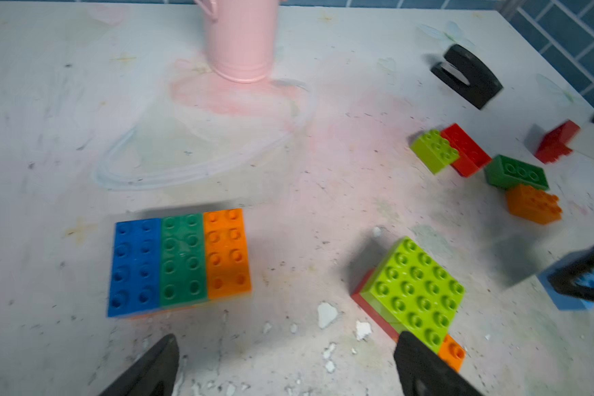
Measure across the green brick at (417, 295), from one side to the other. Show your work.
True span ≈ 6.5 cm
Opposite edges: (391, 325), (443, 268)
Span in pixels = √((443 − 391)² + (325 − 268)²) = 77 px
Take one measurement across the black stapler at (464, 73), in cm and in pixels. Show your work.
True span ≈ 9.4 cm
Opposite edges: (443, 55), (492, 97)
Span in pixels = √((492 − 443)² + (97 − 55)²) = 65 px
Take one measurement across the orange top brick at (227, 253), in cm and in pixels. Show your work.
True span ≈ 3.1 cm
Opposite edges: (205, 256), (247, 251)
Span in pixels = √((247 − 205)² + (256 − 251)²) = 42 px
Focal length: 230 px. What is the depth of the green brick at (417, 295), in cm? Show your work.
Depth = focal length × true span / span in pixels = 230 × 6.5 / 77 = 19.4 cm
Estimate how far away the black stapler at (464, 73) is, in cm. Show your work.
Depth = focal length × true span / span in pixels = 230 × 9.4 / 65 = 33.3 cm
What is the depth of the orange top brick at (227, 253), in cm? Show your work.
Depth = focal length × true span / span in pixels = 230 × 3.1 / 42 = 17.0 cm
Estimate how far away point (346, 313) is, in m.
0.211
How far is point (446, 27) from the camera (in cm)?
46.2
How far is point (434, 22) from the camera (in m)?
0.462
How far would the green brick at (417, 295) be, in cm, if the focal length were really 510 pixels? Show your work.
Depth = focal length × true span / span in pixels = 510 × 6.5 / 77 = 43.1 cm
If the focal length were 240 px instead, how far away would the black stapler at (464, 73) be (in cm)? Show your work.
Depth = focal length × true span / span in pixels = 240 × 9.4 / 65 = 34.7 cm
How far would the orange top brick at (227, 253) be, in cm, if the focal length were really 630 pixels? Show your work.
Depth = focal length × true span / span in pixels = 630 × 3.1 / 42 = 46.5 cm
